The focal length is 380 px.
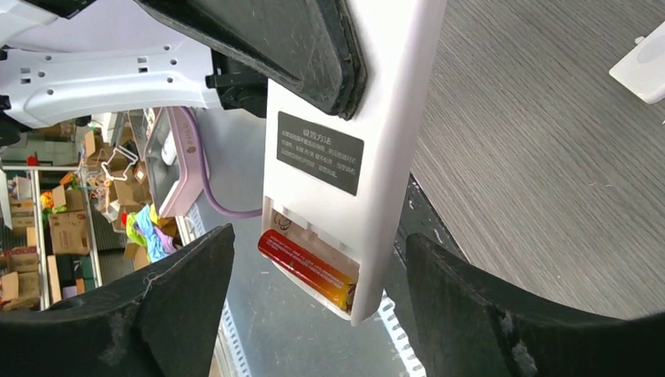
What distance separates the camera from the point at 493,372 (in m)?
0.072

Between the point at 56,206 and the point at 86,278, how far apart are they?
0.730 meters

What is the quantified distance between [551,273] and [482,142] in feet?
0.390

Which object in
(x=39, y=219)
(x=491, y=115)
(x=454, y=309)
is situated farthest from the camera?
(x=39, y=219)

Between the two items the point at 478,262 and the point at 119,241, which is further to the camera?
the point at 119,241

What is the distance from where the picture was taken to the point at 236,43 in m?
0.112

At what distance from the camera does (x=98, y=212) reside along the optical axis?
11.708ft

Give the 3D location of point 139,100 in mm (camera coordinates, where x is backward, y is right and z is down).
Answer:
(-379, -194, -88)

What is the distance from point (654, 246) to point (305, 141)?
0.257 metres

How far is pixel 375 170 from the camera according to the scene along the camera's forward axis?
0.104m

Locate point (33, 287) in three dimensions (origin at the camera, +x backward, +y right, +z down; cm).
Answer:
(-304.7, -245.3, 80.8)

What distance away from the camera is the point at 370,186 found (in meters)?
0.106

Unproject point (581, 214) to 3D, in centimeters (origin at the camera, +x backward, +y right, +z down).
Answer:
(-27.9, 18.1, 1.9)

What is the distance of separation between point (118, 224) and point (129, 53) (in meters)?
3.276

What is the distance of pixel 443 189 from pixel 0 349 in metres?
0.351

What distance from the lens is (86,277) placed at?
10.726 ft

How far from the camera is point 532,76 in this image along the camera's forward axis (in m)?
0.302

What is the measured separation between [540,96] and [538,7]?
6.9 centimetres

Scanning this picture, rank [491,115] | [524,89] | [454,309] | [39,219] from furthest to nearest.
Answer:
1. [39,219]
2. [491,115]
3. [524,89]
4. [454,309]

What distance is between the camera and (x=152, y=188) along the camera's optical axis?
85.8 centimetres

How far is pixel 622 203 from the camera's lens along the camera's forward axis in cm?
26.0

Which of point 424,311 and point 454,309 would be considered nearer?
point 454,309

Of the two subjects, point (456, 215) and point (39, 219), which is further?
point (39, 219)
